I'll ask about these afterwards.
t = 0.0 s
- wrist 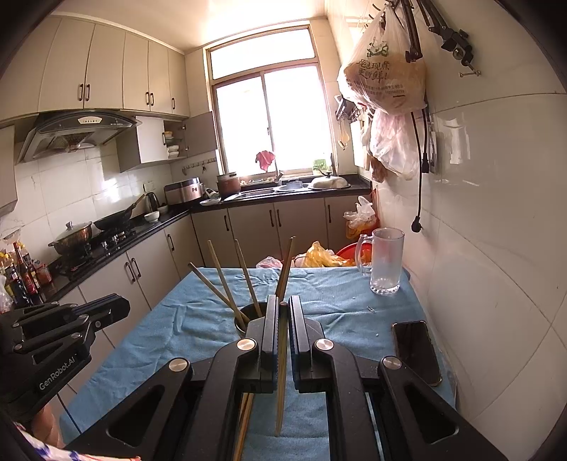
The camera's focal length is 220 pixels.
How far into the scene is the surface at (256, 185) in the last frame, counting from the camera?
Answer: Approx. 2059 mm
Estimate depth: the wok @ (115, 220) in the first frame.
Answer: Approx. 1180 mm
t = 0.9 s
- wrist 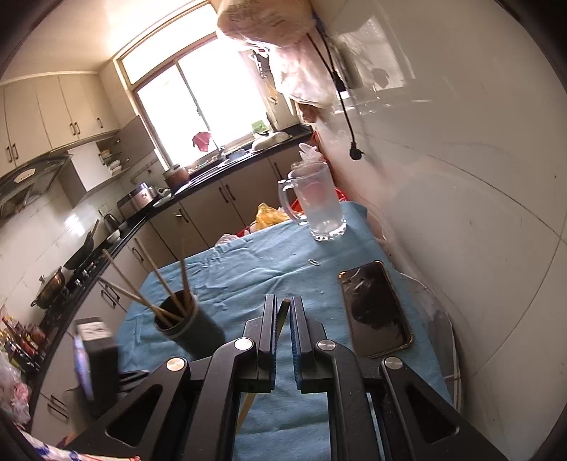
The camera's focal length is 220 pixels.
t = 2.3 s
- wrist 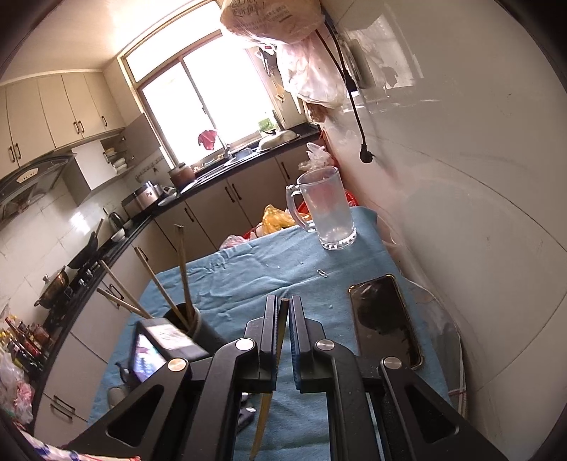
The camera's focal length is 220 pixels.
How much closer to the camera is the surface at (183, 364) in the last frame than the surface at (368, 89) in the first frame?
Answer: 374 mm
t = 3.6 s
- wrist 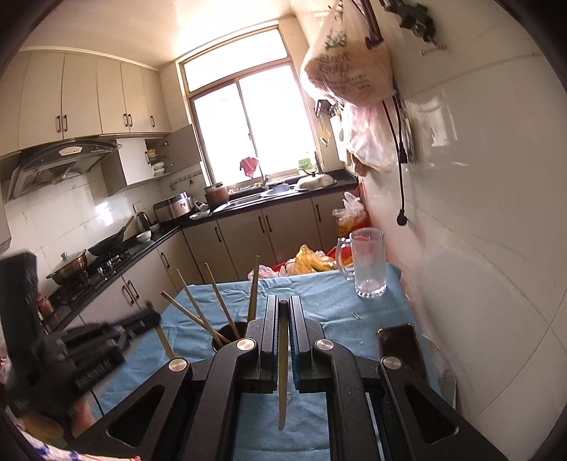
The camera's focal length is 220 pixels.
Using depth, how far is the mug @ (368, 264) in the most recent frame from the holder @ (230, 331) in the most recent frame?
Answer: Approx. 327 mm
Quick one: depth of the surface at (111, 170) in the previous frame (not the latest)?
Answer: Approx. 1453 mm
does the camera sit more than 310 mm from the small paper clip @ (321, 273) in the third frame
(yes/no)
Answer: Yes
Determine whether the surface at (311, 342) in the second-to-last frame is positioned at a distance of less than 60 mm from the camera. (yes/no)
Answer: No
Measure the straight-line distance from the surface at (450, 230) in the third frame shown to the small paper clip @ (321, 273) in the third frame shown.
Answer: Approx. 253 mm
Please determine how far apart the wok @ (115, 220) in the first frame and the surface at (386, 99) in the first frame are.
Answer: Approx. 1613 mm
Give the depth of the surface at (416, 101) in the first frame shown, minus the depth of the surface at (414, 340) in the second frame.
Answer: 174 mm
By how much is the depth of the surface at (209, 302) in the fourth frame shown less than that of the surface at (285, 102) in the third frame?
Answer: 869 mm
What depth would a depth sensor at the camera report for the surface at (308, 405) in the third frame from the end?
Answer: Approx. 210 mm
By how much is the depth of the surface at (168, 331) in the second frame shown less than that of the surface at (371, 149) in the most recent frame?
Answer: 332 mm
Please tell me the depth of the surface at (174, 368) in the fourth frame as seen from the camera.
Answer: Approx. 62 mm
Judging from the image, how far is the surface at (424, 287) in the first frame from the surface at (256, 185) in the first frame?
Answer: Approx. 1766 mm
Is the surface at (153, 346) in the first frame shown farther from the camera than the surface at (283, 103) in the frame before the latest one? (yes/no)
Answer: No
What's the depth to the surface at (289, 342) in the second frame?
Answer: Approx. 300 mm
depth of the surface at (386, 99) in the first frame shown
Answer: Approx. 431 mm
